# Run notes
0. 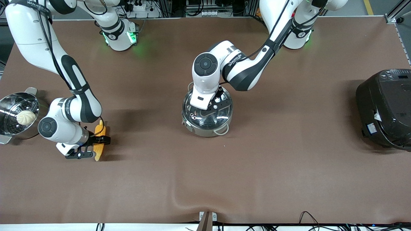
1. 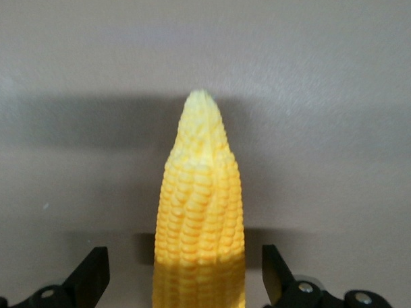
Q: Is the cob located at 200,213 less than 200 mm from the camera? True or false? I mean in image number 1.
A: True
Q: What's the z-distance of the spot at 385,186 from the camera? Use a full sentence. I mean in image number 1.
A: The camera's distance to the spot at 385,186 comes out to 151 mm.
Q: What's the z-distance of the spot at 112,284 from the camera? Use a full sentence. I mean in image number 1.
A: The distance between the lens and the spot at 112,284 is 167 mm.
